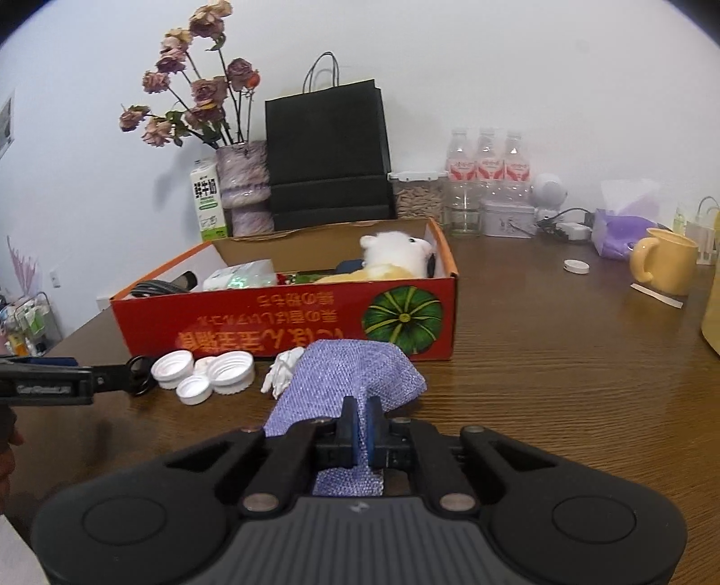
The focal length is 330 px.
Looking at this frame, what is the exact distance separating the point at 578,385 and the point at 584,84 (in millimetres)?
753

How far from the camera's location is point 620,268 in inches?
16.31

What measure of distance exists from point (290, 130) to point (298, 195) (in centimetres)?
14.6

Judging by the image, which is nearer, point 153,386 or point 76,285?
point 153,386

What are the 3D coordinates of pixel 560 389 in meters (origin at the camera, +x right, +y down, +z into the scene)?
(0.145, 0.047, 0.210)

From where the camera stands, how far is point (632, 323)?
273 mm

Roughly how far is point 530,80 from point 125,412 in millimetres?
899

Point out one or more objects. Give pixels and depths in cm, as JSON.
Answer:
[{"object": "crumpled white tissue", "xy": [281, 371], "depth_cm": 23.6}, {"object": "white plush toy", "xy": [395, 250], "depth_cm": 28.7}, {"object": "purple cloth pouch", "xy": [356, 373], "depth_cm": 15.8}]

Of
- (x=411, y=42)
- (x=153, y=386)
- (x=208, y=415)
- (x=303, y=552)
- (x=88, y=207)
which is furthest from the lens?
(x=88, y=207)

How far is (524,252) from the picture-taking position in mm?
500

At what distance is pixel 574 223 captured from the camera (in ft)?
1.92

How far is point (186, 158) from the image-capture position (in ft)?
2.52

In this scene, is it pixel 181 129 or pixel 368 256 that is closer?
pixel 368 256

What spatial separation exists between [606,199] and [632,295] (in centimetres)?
23.9

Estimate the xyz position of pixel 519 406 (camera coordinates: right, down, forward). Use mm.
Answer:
(106, 55, 203)

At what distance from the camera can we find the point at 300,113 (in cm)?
58.2

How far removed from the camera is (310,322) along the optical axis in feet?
0.82

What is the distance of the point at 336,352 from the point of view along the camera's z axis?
0.574 feet
